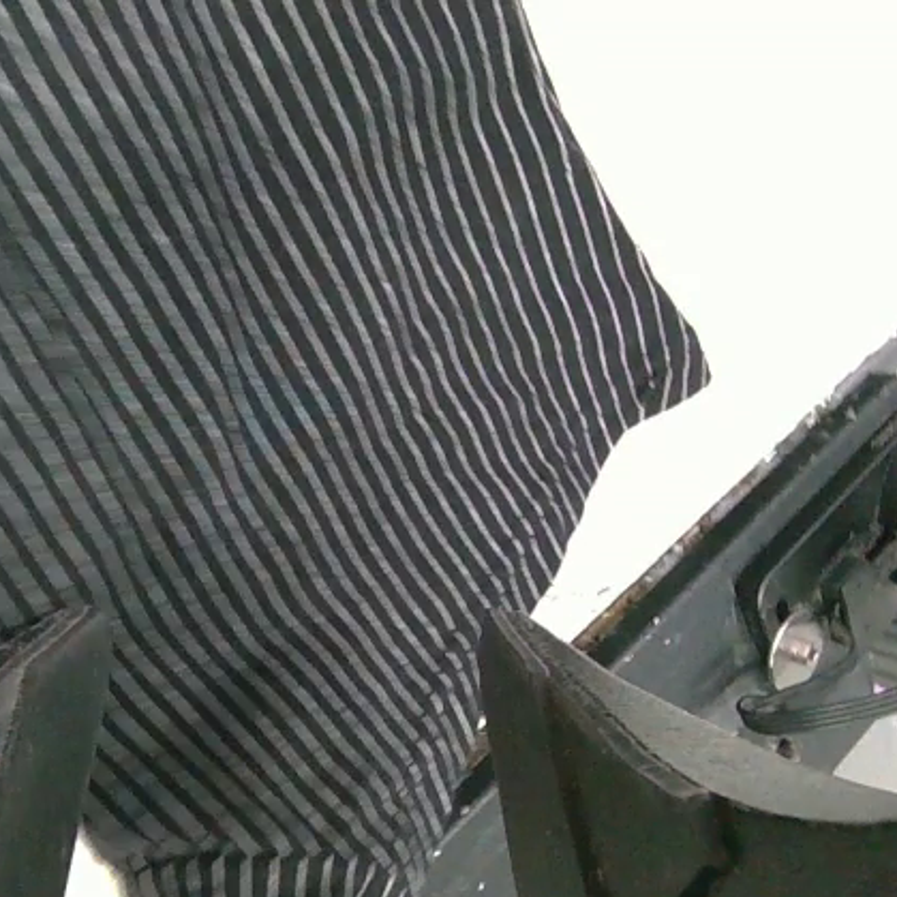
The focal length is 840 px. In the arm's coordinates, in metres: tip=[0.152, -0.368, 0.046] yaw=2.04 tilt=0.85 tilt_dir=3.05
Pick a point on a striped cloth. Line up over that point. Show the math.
Striped cloth: at (240, 326)
Spot straight below the gripper: (228, 595)
Error right in the picture ~ 0.004 m
Error up in the picture ~ 0.054 m
Picture right, in the arm's axes = (cos(yaw), sin(yaw)) = (cos(2.04), sin(2.04)) = (-0.452, 0.892)
Picture up, in the arm's axes = (-sin(yaw), cos(yaw)) = (-0.892, -0.452)
Move = error right * picture right + error up * picture up = 0.004 * (-0.452, 0.892) + 0.054 * (-0.892, -0.452) = (-0.050, -0.021) m
Target = tip + move = (0.152, -0.368) + (-0.050, -0.021) = (0.102, -0.389) m
Distance to move = sqrt((-0.050)**2 + (-0.021)**2) = 0.054 m
Lined up before the move (within 0.02 m)? 0.054 >= 0.02, so no
